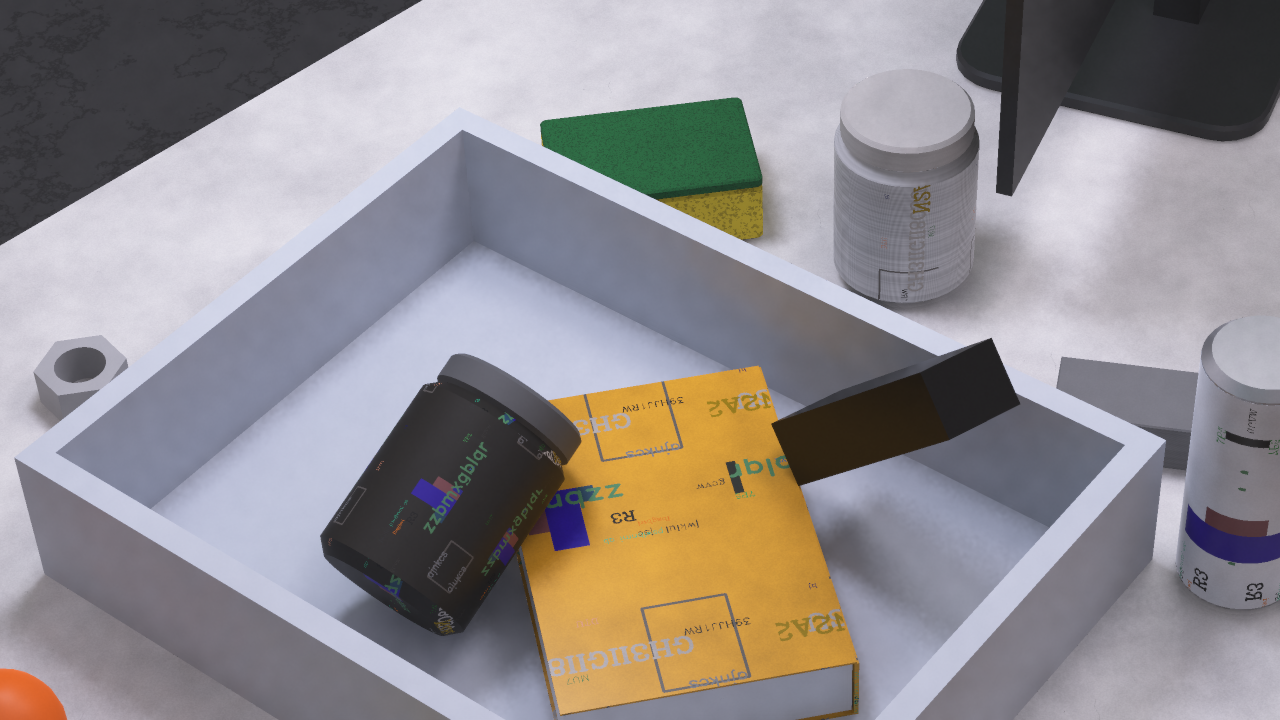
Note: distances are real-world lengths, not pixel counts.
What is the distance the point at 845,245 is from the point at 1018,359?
0.101m

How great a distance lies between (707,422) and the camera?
1348 mm

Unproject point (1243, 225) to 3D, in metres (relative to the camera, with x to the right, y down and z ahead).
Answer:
(0.303, -0.068, 1.488)

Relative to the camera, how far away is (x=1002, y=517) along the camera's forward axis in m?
1.343

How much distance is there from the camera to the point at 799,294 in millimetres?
1355

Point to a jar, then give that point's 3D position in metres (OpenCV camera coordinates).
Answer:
(451, 494), at (-0.080, 0.057, 1.255)

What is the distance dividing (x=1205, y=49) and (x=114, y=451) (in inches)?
24.65

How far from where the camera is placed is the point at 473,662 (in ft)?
4.241

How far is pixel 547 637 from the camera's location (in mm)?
1257

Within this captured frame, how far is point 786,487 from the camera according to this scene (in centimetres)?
131.6

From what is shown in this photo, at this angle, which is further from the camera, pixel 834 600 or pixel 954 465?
pixel 954 465

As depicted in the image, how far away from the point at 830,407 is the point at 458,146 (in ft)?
0.904

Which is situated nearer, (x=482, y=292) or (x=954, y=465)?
(x=954, y=465)

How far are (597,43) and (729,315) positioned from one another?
0.276 metres

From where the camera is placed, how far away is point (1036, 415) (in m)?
1.299

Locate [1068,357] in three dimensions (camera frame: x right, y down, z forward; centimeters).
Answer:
(20.0, -0.1, 138.5)

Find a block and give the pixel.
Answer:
(896, 413)

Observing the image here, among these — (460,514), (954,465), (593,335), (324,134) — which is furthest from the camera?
(324,134)

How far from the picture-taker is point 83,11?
2.967 meters
